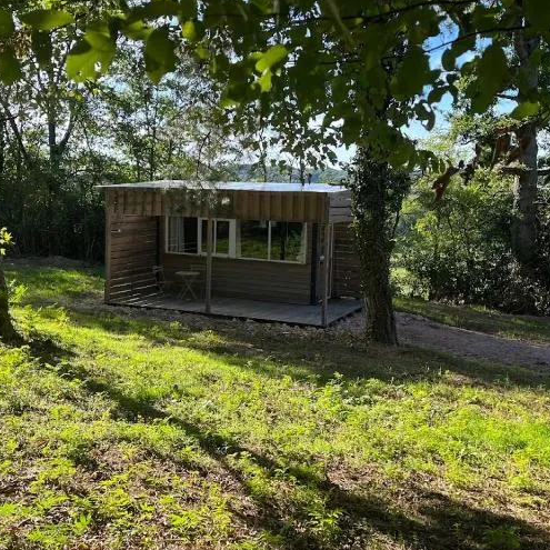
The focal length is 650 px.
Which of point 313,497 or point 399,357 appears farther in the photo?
point 399,357

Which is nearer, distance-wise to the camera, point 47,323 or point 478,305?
point 47,323

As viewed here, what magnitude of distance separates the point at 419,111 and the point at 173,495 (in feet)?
8.08

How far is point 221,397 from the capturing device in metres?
6.01

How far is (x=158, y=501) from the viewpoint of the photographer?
11.4ft

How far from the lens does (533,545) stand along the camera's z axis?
11.7ft

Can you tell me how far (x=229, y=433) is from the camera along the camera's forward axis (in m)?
4.83

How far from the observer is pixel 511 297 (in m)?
16.9

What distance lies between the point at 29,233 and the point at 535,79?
20.2 meters

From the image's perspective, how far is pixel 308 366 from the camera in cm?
858

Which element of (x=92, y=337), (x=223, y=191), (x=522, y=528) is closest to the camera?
(x=522, y=528)

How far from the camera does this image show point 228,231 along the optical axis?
50.3ft

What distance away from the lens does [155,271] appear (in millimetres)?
15817

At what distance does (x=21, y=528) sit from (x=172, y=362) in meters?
4.69

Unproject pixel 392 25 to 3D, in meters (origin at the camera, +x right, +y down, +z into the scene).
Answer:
(0.40, -0.85, 2.19)

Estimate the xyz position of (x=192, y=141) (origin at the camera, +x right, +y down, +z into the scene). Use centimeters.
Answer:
(-111, -181, 869)

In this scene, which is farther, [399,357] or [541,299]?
[541,299]

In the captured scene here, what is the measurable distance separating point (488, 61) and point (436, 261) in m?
16.6

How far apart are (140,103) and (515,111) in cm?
2149

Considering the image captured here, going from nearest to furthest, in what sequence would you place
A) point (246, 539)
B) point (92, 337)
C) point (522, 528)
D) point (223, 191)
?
point (246, 539)
point (522, 528)
point (92, 337)
point (223, 191)

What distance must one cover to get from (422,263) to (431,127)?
591 inches

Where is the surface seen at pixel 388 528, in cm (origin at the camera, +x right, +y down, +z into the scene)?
(61, 137, 355)

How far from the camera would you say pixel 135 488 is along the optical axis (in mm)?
3646
